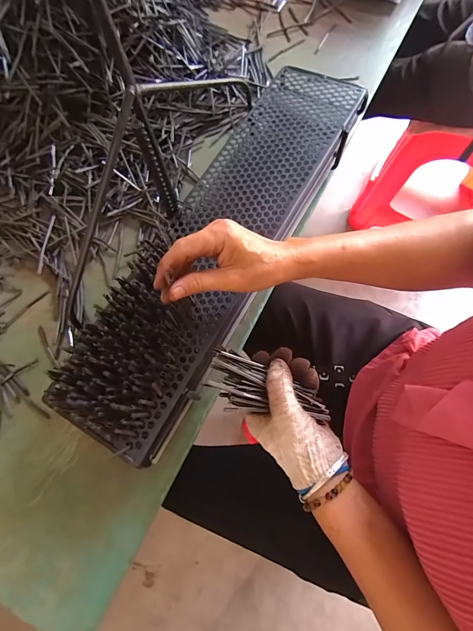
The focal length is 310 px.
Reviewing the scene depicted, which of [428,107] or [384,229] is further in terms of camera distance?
[428,107]

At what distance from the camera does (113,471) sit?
39.7 centimetres

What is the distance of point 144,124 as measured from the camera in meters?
0.30

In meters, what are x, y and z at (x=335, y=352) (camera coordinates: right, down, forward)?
(0.147, 0.056, 0.458)

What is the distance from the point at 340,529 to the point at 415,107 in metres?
0.87

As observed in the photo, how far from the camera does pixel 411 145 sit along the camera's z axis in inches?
32.94

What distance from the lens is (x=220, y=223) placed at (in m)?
0.27

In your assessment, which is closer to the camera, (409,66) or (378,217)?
(409,66)

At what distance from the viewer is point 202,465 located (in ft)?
1.85

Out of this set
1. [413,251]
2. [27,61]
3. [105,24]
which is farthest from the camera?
[27,61]

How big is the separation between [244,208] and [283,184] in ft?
0.21

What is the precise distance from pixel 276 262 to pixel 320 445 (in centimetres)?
17.4

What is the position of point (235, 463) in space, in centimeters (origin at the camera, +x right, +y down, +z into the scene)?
(-0.1, 27.6, 57.8)

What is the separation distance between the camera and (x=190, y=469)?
553mm

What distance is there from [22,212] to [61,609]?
56.0 centimetres

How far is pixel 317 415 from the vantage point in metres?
0.32

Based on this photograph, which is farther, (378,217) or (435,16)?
(378,217)

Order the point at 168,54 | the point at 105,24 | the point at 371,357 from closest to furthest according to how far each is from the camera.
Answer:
1. the point at 105,24
2. the point at 371,357
3. the point at 168,54

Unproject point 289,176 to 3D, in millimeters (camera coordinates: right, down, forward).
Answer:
(73, -192, 426)

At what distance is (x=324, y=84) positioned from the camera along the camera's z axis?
0.48 meters

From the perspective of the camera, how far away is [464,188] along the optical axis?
123.6 cm

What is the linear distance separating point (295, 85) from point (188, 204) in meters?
0.27

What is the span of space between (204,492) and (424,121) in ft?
3.20
